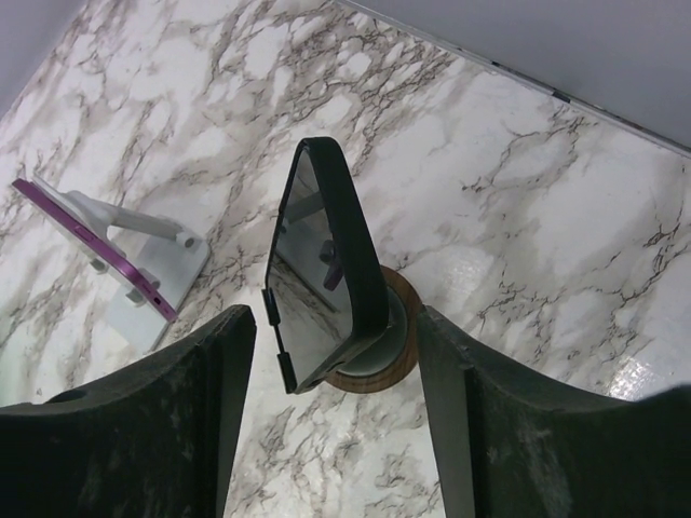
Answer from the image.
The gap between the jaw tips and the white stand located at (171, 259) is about 27 centimetres.
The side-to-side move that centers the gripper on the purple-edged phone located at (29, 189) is 22 centimetres to the left.
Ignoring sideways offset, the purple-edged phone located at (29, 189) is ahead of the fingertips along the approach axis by 15 centimetres.
